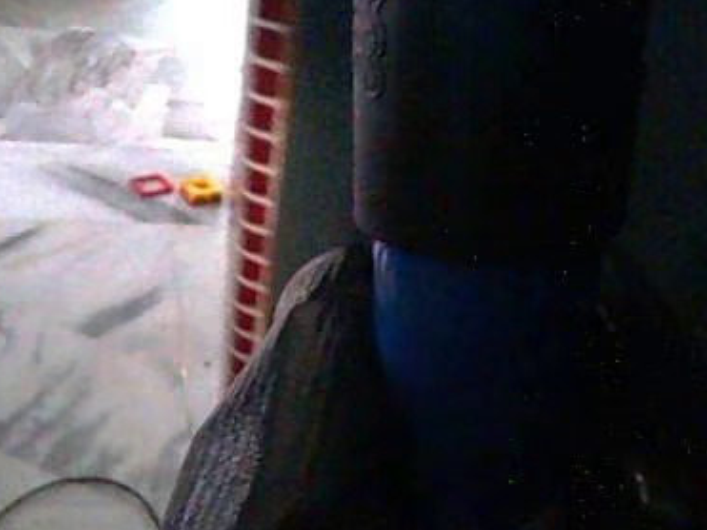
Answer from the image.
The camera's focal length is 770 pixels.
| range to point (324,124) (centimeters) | 35.2 |
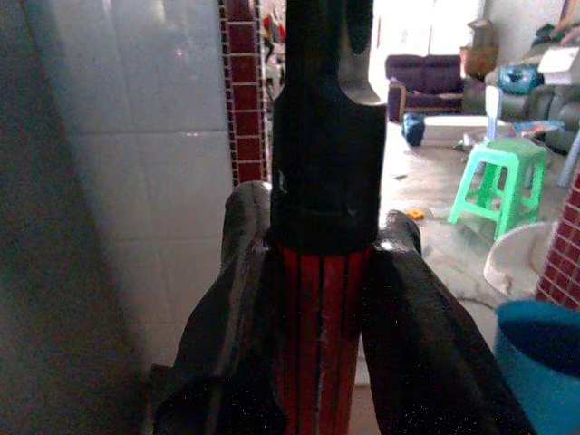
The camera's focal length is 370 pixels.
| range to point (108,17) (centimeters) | 59.7 |
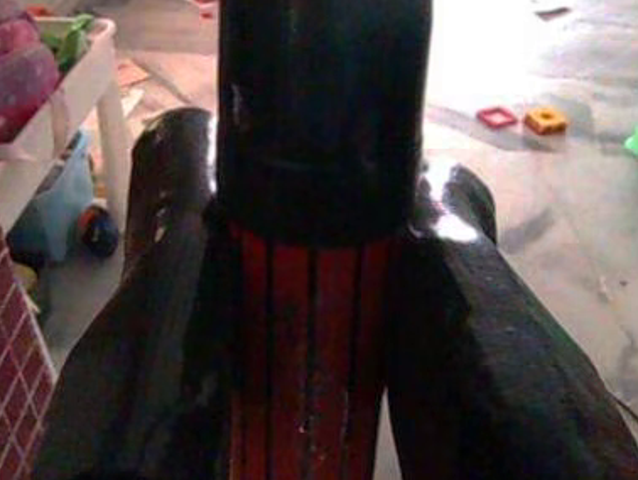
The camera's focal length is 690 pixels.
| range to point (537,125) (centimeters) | 149.3 |
